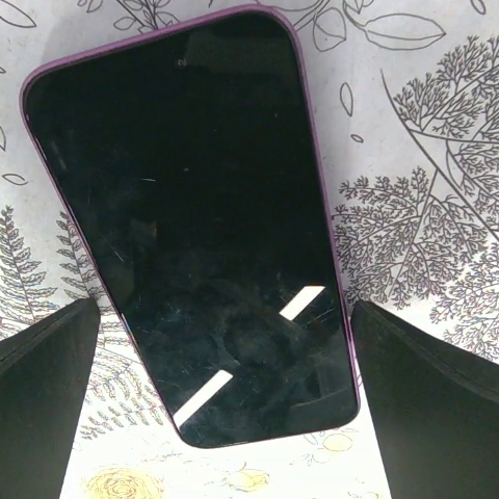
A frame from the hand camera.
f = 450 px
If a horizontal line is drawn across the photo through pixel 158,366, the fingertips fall above it.
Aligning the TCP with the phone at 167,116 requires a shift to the left.
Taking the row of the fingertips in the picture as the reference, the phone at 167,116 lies above it.
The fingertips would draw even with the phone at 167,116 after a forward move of 17 mm.
